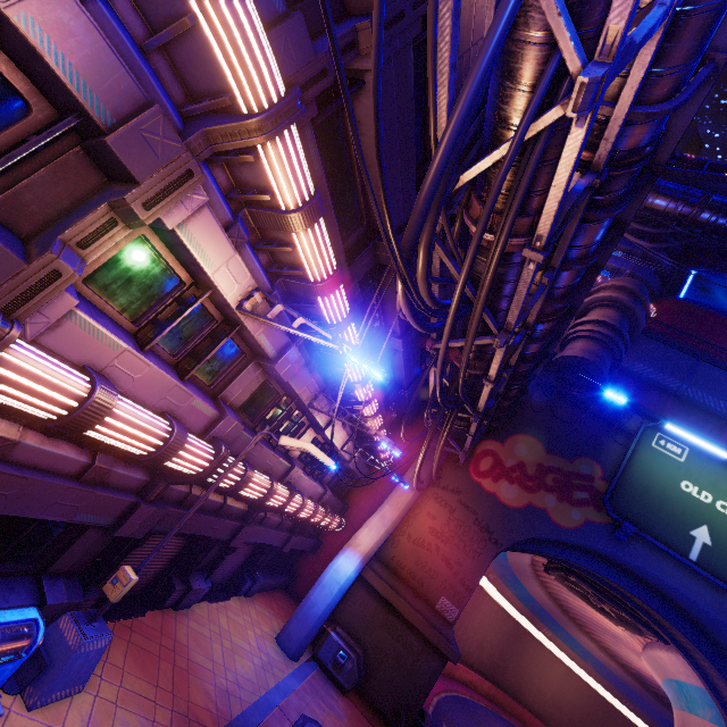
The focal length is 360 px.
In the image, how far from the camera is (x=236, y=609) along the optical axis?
551 inches

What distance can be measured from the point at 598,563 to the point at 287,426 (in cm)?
1823

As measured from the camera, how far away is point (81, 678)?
22.0ft

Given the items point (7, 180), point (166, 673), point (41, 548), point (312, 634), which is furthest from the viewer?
point (312, 634)

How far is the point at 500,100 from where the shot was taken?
4895 millimetres

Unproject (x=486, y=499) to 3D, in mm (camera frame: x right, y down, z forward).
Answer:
(6421, 7072, 18938)

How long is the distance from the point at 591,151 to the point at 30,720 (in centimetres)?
1370

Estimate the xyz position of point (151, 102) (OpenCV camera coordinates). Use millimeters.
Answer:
(-2470, -3040, 4238)

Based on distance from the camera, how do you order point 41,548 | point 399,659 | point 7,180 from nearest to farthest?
point 7,180 < point 41,548 < point 399,659

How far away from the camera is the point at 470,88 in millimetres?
3854

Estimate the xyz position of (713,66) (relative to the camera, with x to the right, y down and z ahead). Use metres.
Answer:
(5.91, -5.01, 6.13)

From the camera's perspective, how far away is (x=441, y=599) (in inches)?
675

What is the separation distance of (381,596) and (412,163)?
18.0m

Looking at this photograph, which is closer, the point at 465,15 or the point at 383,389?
the point at 465,15

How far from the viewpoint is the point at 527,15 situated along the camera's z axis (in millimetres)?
4020

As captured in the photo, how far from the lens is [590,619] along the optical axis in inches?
1383

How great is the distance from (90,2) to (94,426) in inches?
200

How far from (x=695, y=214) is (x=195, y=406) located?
44070 millimetres

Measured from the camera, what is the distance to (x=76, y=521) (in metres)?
6.65

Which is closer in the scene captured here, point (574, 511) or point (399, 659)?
point (399, 659)

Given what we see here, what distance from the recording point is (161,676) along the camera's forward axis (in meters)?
8.56

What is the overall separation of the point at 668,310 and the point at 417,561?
3386 cm
